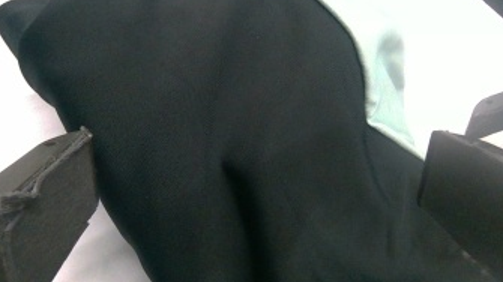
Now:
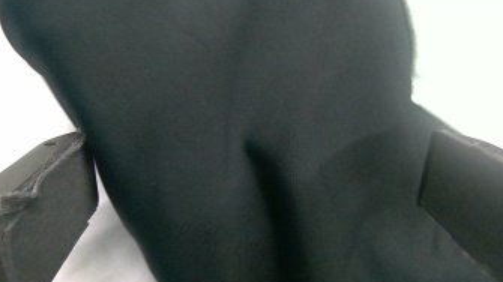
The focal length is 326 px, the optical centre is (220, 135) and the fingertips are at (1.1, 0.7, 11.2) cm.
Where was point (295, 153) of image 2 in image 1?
[262, 171]
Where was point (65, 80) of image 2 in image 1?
[73, 113]
